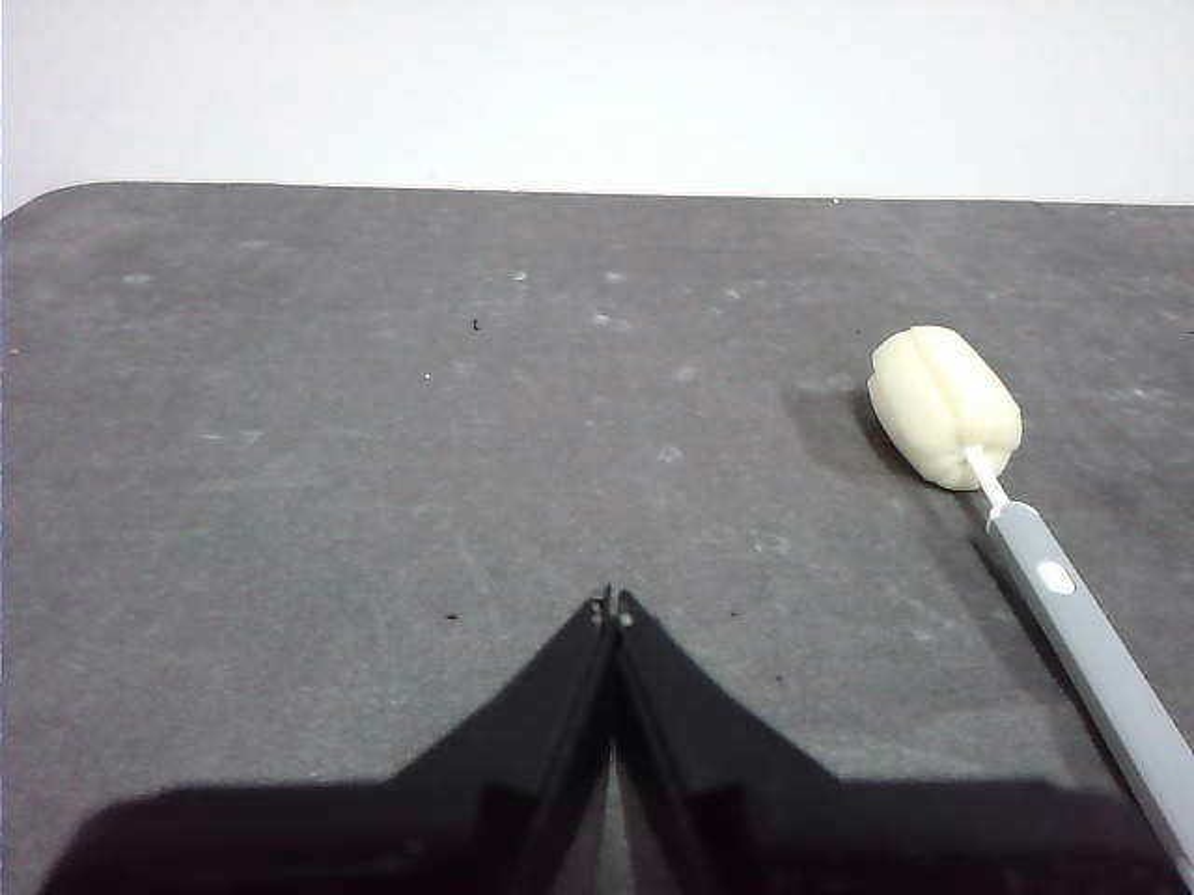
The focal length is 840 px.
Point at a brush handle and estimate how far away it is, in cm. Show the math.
Pixel: (1150, 750)
Edges: (1083, 695), (1135, 666)
Size in pixels = sqrt((1135 - 1083)^2 + (695 - 666)^2) = 60 px
Real size ≈ 1.9 cm
Distance from the camera = focal length * real size / size in pixels = 840 * 1.9 / 60 = 26.6 cm
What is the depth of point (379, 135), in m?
0.694
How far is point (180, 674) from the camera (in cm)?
26.8
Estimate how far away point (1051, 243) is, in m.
0.692
